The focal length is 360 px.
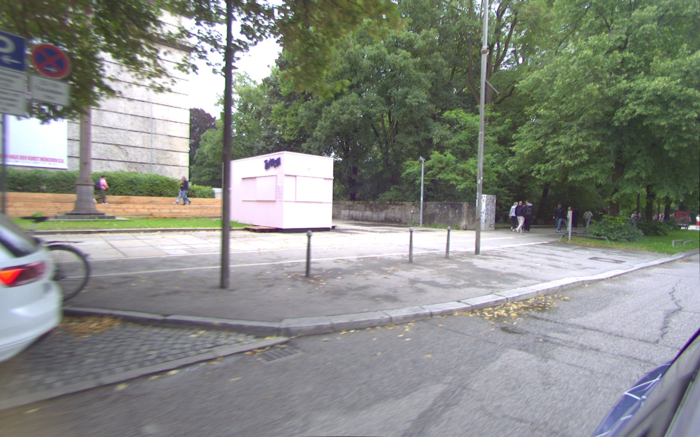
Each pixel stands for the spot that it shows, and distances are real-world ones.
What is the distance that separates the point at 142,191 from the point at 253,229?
11.1 meters

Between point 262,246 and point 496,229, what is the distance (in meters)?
15.6

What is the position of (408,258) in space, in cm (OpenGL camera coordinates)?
(163, -109, -932)

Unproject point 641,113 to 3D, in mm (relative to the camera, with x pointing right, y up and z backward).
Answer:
(11209, 3670, -13675)

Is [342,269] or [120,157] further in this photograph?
[120,157]

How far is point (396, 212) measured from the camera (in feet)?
78.2

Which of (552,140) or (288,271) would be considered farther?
(552,140)

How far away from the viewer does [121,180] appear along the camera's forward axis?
20961mm

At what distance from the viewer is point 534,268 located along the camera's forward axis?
870cm

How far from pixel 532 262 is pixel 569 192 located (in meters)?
27.8

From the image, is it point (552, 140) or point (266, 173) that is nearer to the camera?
point (266, 173)

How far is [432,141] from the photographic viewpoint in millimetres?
24385

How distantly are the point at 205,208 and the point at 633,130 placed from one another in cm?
2187

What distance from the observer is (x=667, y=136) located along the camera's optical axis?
13740 millimetres

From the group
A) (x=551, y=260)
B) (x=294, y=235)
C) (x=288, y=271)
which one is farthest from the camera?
(x=294, y=235)

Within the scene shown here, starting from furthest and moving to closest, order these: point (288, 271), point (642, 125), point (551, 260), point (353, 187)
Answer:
point (353, 187) > point (642, 125) > point (551, 260) > point (288, 271)

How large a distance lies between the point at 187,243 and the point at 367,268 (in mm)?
5649

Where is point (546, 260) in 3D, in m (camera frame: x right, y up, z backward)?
(5.67, -1.26, -10.22)

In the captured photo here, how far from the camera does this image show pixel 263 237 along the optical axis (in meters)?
12.2

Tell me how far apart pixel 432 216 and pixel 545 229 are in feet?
25.3

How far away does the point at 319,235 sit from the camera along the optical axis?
13.8m

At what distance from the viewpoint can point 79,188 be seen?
51.5 ft

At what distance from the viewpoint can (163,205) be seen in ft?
66.5
